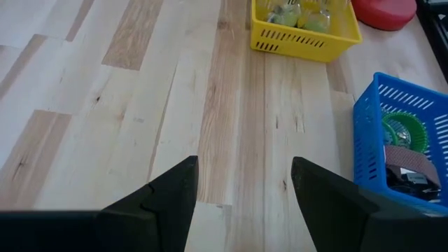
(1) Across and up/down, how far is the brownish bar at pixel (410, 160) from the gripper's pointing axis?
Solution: 17.8 centimetres right and 5.6 centimetres down
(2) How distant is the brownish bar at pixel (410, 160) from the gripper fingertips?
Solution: 21.5 centimetres
